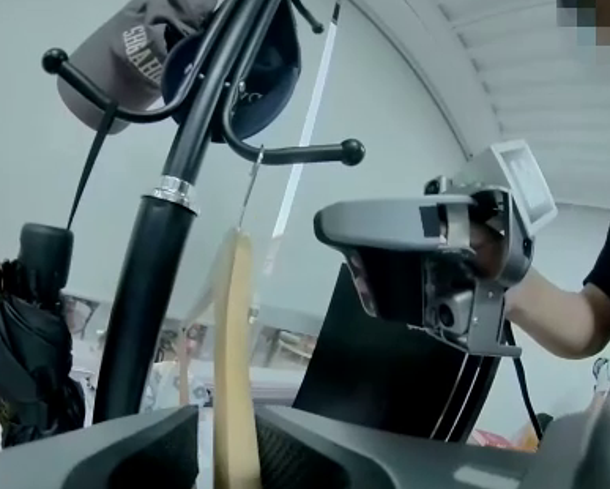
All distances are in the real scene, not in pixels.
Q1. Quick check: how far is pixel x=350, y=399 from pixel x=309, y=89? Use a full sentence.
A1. The Euclidean distance from pixel x=350, y=399 to pixel x=309, y=89 measures 1.050 m.

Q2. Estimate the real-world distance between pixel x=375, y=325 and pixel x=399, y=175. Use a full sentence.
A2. Measured in 3D, the distance from pixel x=375, y=325 to pixel x=399, y=175 is 0.981 m.

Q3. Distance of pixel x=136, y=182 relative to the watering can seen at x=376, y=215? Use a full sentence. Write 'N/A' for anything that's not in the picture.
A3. N/A

